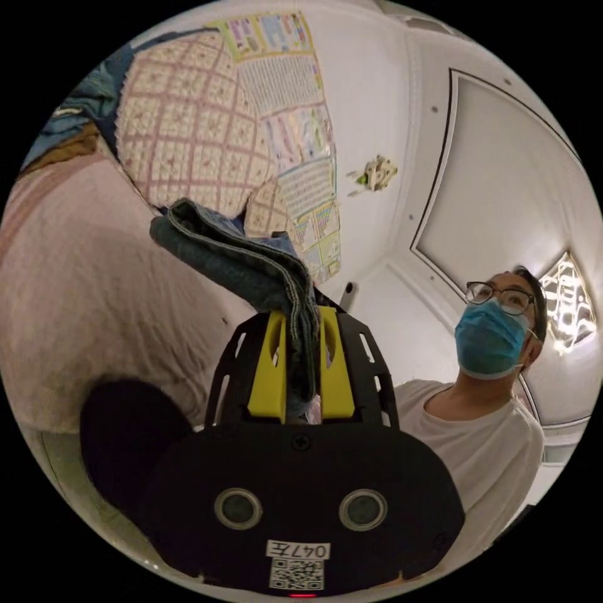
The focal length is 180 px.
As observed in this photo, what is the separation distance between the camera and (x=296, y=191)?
5.370ft

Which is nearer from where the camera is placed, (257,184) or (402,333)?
(257,184)

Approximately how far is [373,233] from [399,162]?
137.0 cm

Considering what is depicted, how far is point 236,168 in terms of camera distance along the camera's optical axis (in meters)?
0.761

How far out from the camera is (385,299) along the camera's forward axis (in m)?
3.665

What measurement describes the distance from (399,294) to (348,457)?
163.44 inches

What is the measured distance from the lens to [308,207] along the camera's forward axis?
188.1 centimetres

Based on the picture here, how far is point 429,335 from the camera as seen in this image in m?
3.122

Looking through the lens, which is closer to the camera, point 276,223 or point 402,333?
point 276,223

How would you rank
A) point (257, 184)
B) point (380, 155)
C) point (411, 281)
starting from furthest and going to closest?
point (411, 281), point (380, 155), point (257, 184)

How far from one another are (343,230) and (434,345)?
2916mm

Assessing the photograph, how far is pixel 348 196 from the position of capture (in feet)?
6.745

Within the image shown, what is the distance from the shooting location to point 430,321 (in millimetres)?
3206

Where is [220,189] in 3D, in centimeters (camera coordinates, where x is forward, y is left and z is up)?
(75.9, 44.3, 62.4)

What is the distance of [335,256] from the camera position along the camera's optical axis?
293.4 cm

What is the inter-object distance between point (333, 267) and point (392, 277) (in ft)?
5.386

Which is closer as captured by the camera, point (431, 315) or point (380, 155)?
point (380, 155)

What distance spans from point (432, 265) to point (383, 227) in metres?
1.381

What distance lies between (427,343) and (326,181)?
3447mm

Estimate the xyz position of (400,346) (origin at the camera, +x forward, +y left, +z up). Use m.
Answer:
(3.220, -1.945, -0.795)

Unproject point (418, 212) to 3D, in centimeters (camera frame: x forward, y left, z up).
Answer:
(273.1, -221.1, 182.8)

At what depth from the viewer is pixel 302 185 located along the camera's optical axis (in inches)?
63.96

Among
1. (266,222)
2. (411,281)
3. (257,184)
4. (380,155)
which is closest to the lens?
(257,184)
